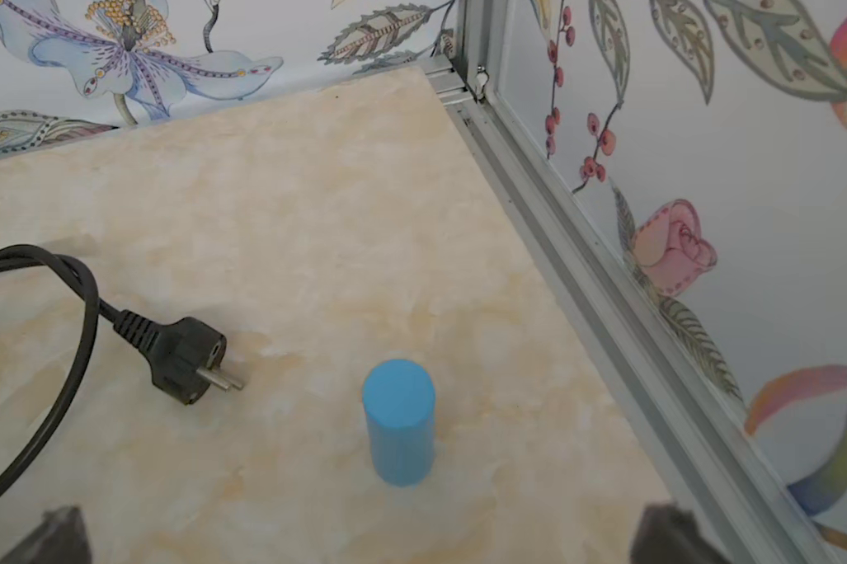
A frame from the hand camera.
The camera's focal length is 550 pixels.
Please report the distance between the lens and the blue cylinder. about 22.5 cm
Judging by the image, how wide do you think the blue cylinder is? about 2.7 cm
